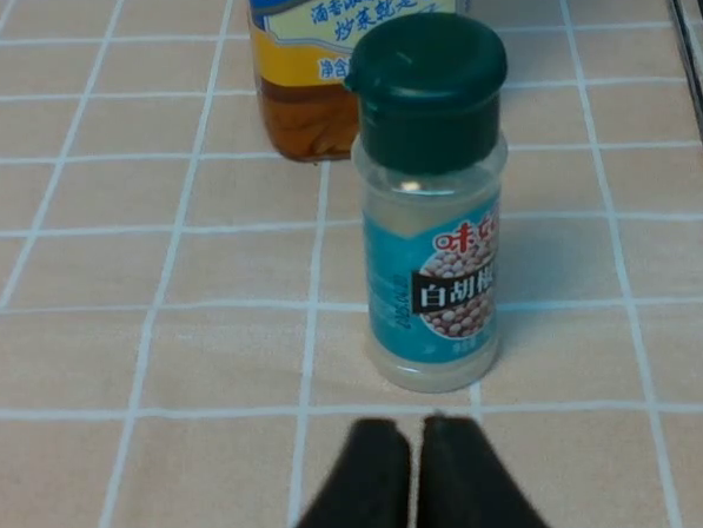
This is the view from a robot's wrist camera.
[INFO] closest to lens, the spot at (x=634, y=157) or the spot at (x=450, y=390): spot at (x=450, y=390)
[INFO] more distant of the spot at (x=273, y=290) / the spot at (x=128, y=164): spot at (x=128, y=164)
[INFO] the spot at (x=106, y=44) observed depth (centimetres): 45.1
